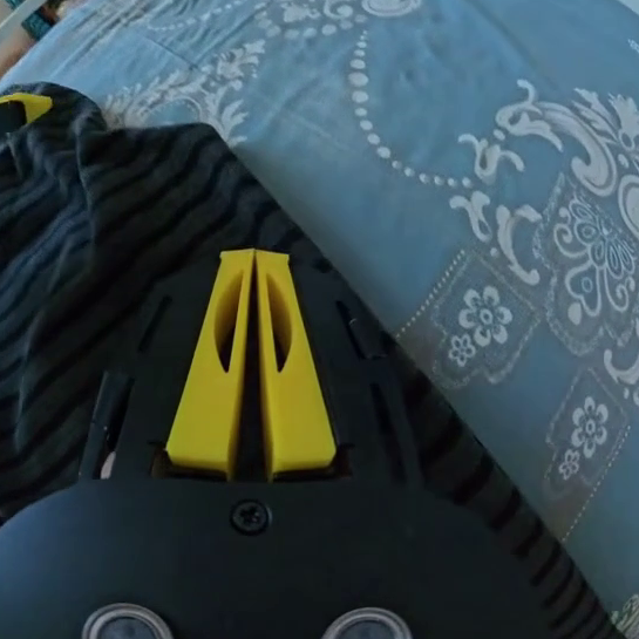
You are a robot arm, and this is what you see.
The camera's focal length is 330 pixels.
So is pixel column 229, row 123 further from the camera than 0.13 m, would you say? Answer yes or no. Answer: yes
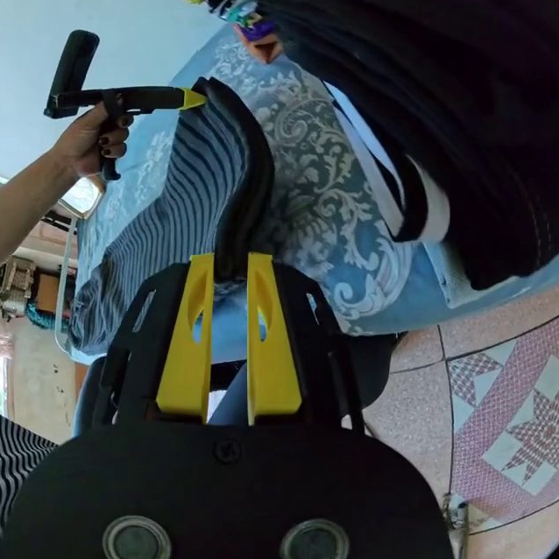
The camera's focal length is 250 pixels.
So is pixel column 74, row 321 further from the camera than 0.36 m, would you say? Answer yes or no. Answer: yes
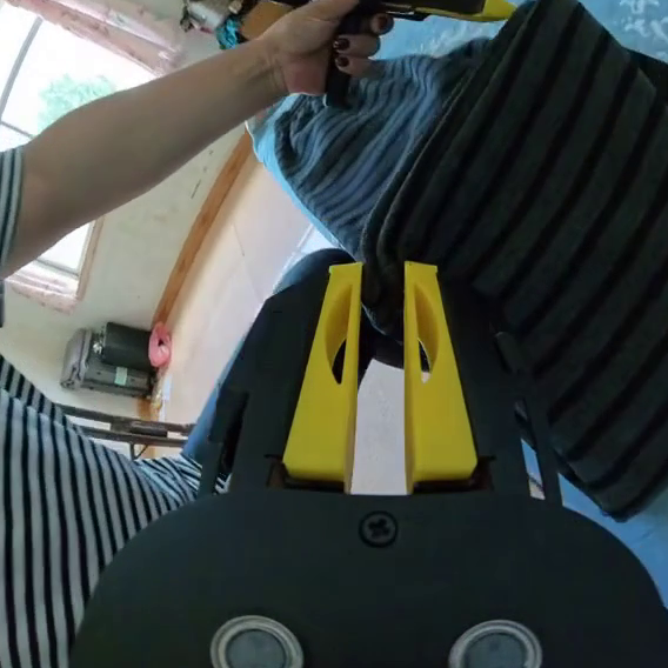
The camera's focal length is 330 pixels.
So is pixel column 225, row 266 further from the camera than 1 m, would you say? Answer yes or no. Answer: yes
